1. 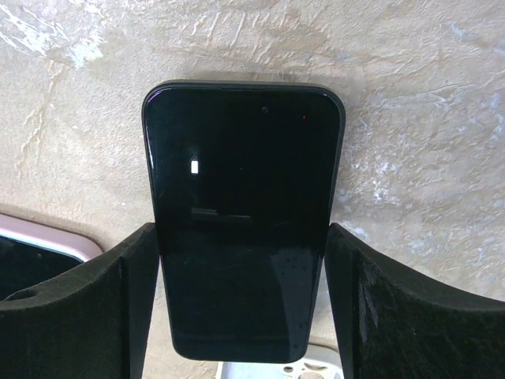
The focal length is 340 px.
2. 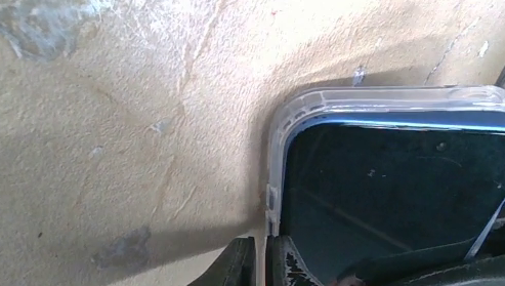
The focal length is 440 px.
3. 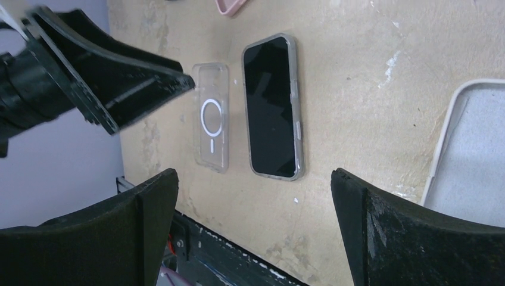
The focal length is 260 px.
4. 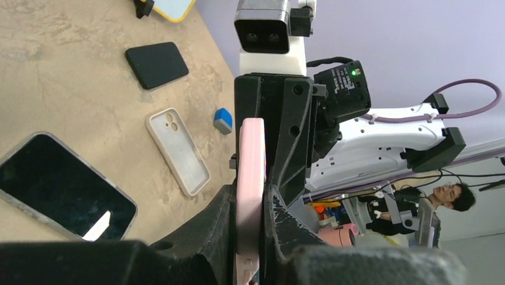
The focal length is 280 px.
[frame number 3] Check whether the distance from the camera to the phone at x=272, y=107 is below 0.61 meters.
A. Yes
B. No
A. Yes
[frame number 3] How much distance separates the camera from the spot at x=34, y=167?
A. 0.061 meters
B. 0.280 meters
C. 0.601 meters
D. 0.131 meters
C. 0.601 meters
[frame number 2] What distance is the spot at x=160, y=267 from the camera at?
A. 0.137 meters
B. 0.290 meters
A. 0.137 meters
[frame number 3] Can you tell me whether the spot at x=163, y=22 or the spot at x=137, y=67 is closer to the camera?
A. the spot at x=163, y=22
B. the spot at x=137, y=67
B. the spot at x=137, y=67
